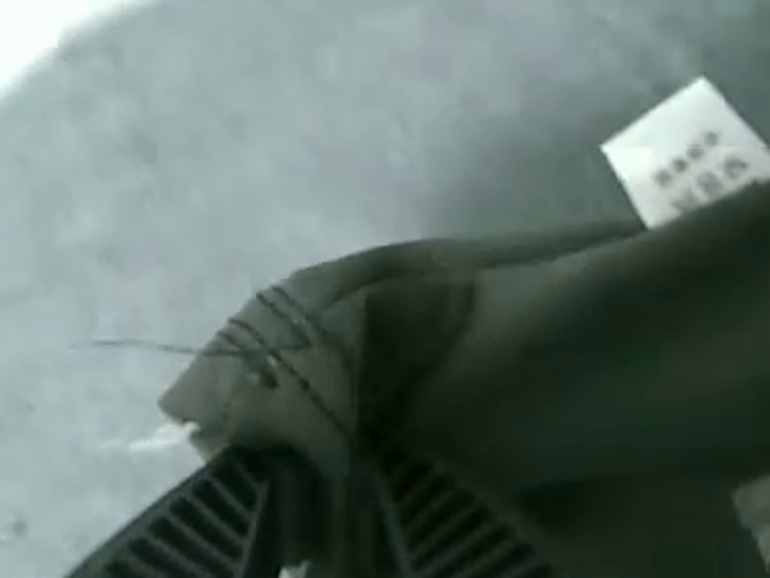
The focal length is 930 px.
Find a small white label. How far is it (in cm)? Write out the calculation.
Pixel: (688, 153)
Edges: (630, 196), (747, 122)
Size in pixels = sqrt((747 - 630)^2 + (196 - 122)^2) = 138 px
Actual size ≈ 2.8 cm
Distance = focal length * actual size / size in pixels = 930 * 2.8 / 138 = 18.9 cm
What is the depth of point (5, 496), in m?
0.246
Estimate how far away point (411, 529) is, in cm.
10.8
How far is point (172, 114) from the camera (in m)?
0.258
